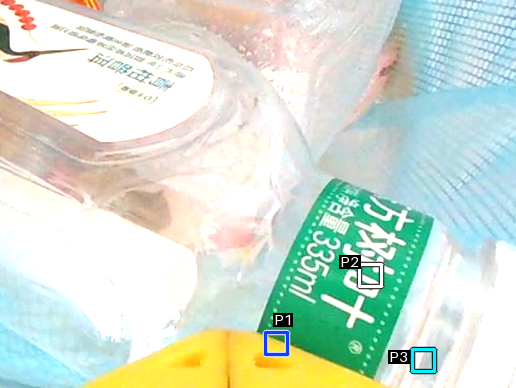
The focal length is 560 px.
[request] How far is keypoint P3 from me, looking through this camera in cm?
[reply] about 9.0 cm
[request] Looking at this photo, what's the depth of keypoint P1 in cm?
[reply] about 8.5 cm
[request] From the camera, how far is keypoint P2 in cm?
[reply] about 8.8 cm
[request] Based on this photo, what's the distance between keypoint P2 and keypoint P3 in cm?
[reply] about 1.6 cm
